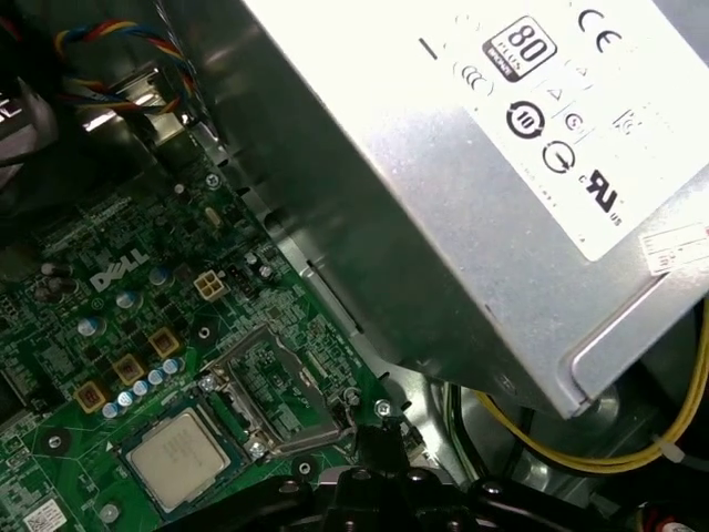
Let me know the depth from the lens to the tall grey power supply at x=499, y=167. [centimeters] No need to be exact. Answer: approximately 7cm
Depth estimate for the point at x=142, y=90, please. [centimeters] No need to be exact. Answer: approximately 17cm
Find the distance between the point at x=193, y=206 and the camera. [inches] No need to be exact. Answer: approximately 8in
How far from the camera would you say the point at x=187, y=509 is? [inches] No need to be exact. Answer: approximately 7in
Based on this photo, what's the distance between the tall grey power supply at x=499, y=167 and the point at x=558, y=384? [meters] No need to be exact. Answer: approximately 0.04m
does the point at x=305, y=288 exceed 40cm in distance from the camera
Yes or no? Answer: no
